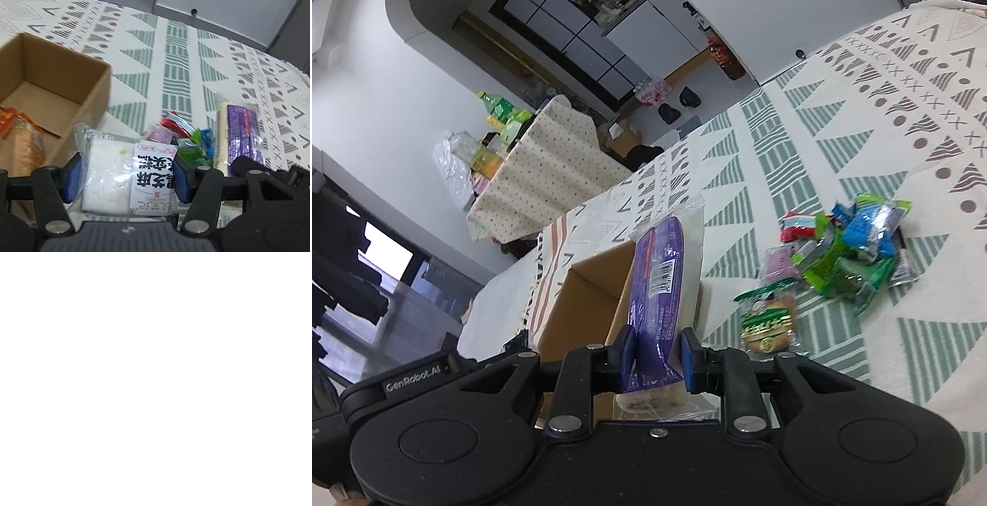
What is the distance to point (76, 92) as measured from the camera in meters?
0.34

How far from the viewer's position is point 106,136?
0.14 m

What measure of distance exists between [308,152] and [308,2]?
128.5 cm

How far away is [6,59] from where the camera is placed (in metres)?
0.28

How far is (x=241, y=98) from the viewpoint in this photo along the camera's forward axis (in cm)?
49.6

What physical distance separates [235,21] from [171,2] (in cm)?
48.4

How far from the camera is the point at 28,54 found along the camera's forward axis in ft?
1.01

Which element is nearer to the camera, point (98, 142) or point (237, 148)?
point (98, 142)

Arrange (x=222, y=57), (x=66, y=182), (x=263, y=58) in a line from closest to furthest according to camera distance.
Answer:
1. (x=66, y=182)
2. (x=222, y=57)
3. (x=263, y=58)

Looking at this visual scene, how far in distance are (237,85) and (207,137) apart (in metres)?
0.21

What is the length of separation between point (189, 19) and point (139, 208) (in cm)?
159.7

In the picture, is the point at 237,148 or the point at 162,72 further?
the point at 162,72

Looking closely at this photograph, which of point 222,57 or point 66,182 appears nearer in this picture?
point 66,182

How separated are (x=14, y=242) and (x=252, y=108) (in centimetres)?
51.0

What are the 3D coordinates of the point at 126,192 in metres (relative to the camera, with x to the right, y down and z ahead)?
(-0.015, 0.037, 0.128)

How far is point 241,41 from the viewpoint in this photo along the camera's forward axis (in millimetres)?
1589

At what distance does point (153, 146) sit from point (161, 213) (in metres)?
0.04

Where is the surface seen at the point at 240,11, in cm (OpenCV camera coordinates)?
(61.7, -76.5, 143.3)

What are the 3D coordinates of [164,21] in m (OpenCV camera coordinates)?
(0.032, -0.282, 0.599)

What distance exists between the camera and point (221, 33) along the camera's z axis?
1.56 metres

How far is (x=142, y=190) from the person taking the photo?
5.11 inches

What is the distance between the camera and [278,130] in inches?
18.69

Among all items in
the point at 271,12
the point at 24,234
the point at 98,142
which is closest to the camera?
the point at 24,234
